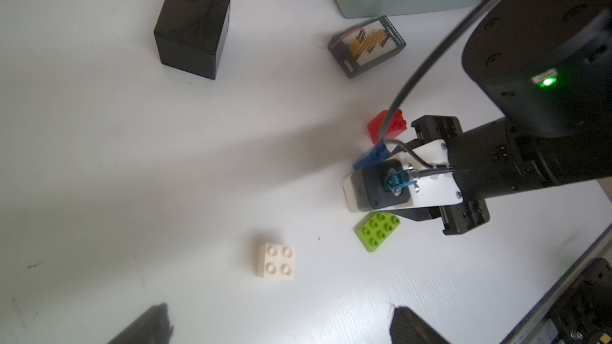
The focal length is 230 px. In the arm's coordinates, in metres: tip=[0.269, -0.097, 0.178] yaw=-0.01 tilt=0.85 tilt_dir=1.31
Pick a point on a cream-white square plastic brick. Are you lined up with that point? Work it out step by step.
Cream-white square plastic brick: pixel (275, 256)
Going straight down, the gripper lands at: (238, 291)
Offset right in the picture: about 0.030 m
Offset up in the picture: about 0.031 m
Picture right, in the arm's axes = (cos(yaw), sin(yaw)) = (cos(-0.01), sin(-0.01)) = (1.000, -0.010)
Picture up, in the arm's axes = (-sin(yaw), cos(yaw)) = (0.010, 1.000)
Move = offset right * picture right + offset up * picture up = 0.030 * (1.000, -0.010) + 0.031 * (0.010, 1.000) = (0.030, 0.031) m
New position = tip + move = (0.269, -0.097) + (0.030, 0.031) = (0.299, -0.066) m
Length of the move = sqrt(0.030^2 + 0.031^2) = 0.043 m
Lined up (within 0.02 m)? 0.043 >= 0.02, so no
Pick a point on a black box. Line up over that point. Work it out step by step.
Black box: pixel (193, 21)
Going straight down, the gripper lands at: (238, 291)
Offset right in the picture: about -0.075 m
Offset up in the picture: about 0.275 m
Picture right, in the arm's axes = (cos(yaw), sin(yaw)) = (cos(-0.01), sin(-0.01)) = (1.000, -0.010)
Picture up, in the arm's axes = (-sin(yaw), cos(yaw)) = (0.010, 1.000)
Move = offset right * picture right + offset up * picture up = -0.075 * (1.000, -0.010) + 0.275 * (0.010, 1.000) = (-0.072, 0.276) m
New position = tip + move = (0.269, -0.097) + (-0.072, 0.276) = (0.197, 0.179) m
Length of the move = sqrt((-0.072)^2 + 0.276^2) = 0.285 m
Lined up to begin with (within 0.02 m)? 0.285 >= 0.02, so no
